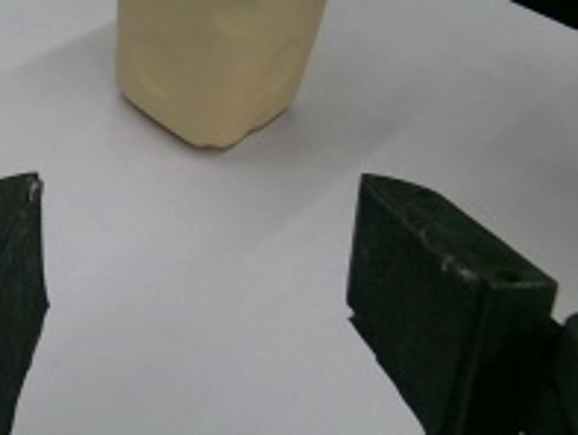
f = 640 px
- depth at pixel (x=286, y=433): 9 inches
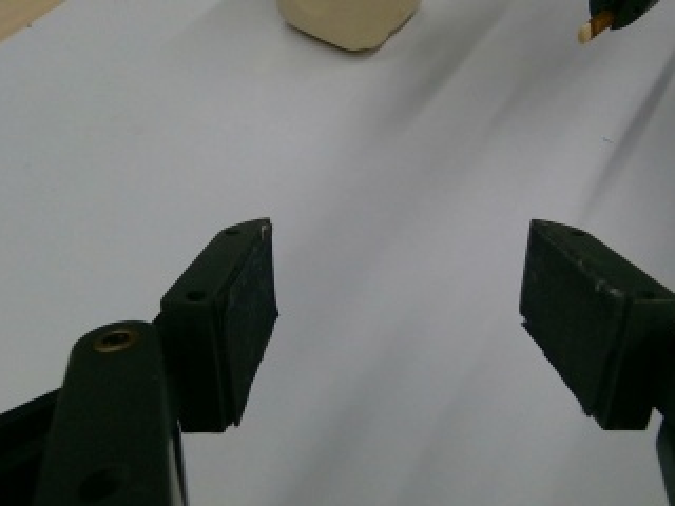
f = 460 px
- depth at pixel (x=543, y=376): 8 inches
